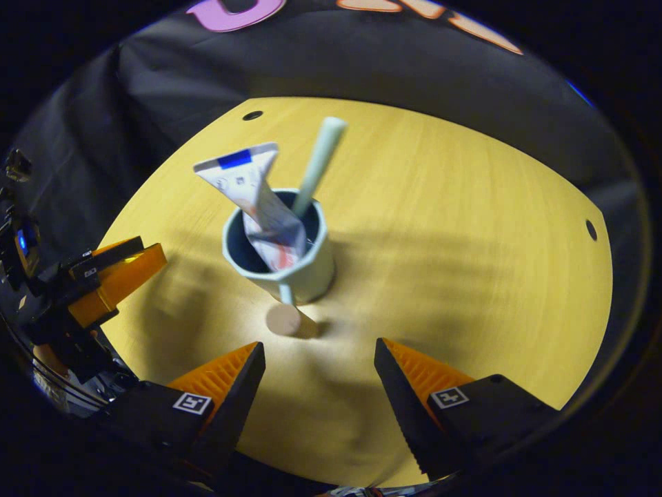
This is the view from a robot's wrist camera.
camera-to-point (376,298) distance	21cm
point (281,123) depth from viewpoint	40cm
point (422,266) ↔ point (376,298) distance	6cm
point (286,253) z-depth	15cm
